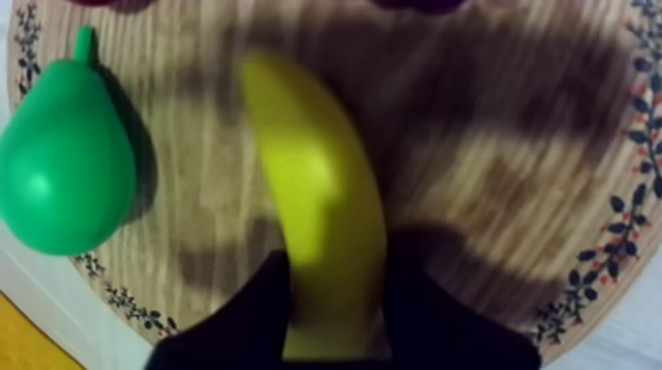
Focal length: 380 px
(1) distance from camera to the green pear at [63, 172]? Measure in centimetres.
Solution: Roughly 11.0 cm from the viewpoint.
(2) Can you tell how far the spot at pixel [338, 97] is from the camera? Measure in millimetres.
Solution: The spot at pixel [338, 97] sits about 137 mm away.
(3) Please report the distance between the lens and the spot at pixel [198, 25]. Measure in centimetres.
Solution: 13.7 cm.
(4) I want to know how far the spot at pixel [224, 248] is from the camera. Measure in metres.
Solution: Approximately 0.170 m.
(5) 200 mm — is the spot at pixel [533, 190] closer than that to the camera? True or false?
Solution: true
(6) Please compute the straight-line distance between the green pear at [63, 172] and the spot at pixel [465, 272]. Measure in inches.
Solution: Close to 6.3 in.
